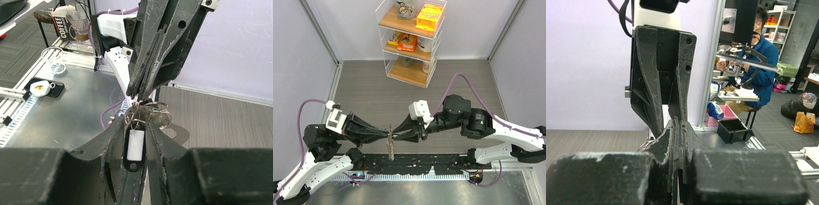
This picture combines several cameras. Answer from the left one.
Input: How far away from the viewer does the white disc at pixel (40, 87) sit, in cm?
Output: It's roughly 64.9 centimeters from the lens.
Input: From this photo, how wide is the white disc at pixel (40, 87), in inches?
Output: 3.0 inches, roughly.
